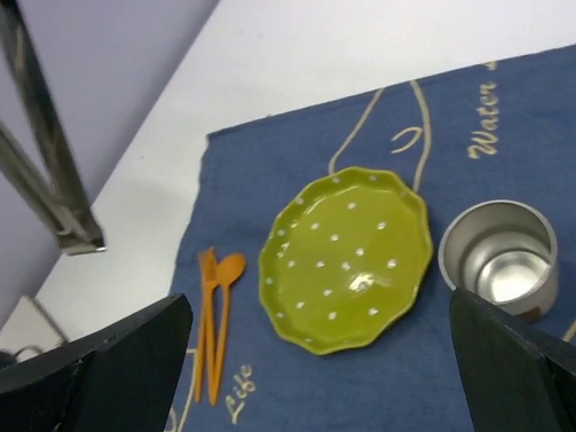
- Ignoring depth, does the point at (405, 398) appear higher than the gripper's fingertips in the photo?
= no
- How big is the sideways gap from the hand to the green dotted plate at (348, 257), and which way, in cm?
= right 2.0
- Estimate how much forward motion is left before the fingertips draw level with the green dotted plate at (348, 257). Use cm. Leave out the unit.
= 20.2
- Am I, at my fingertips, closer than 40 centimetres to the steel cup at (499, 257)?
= yes
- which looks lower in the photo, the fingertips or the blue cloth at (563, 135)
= the fingertips
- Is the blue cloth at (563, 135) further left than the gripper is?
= no
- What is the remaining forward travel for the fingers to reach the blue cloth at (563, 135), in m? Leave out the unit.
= 0.244
